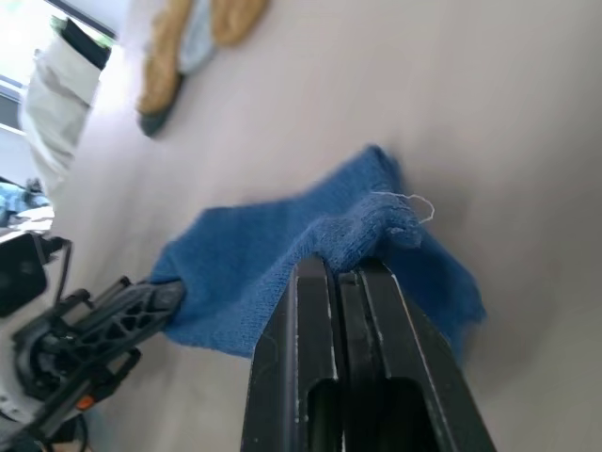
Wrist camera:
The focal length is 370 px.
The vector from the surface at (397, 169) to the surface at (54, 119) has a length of 104.5 centimetres.
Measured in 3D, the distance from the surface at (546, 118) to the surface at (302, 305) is 10.9 centimetres.
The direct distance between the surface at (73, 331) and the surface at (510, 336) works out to 21.1 centimetres.
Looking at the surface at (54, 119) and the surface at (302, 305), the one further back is the surface at (54, 119).
